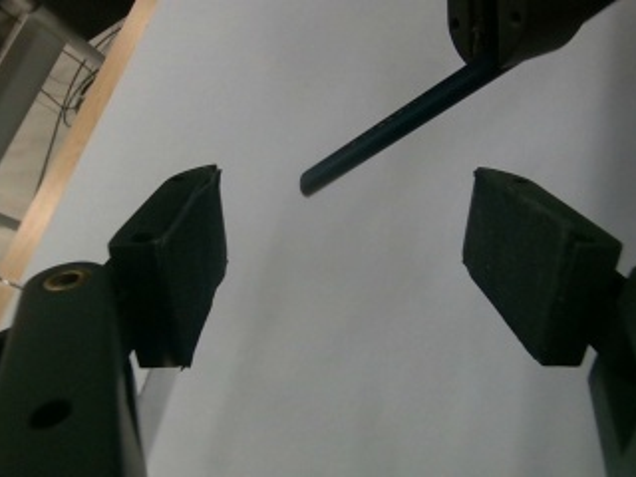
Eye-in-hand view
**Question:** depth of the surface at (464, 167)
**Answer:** about 8.5 inches

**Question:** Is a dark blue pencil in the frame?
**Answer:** yes

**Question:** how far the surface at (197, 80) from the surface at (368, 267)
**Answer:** about 9.8 inches

